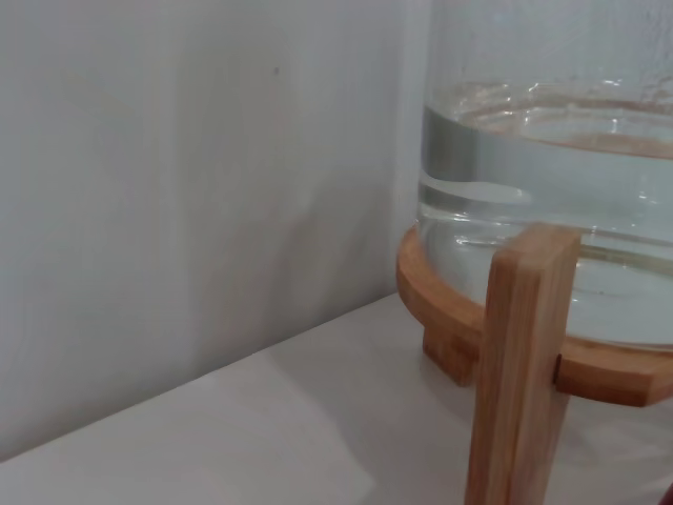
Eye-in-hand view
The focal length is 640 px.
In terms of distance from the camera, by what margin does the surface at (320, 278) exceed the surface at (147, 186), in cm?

10.6 cm

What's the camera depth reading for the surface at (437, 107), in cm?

23.8 cm

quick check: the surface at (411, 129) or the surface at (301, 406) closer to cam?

The surface at (301, 406)

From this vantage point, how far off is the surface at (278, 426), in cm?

32.0 cm

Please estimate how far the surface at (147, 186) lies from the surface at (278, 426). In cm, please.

13.4 cm

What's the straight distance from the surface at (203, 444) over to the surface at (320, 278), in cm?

14.5 cm

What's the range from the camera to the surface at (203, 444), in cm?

30.8 cm

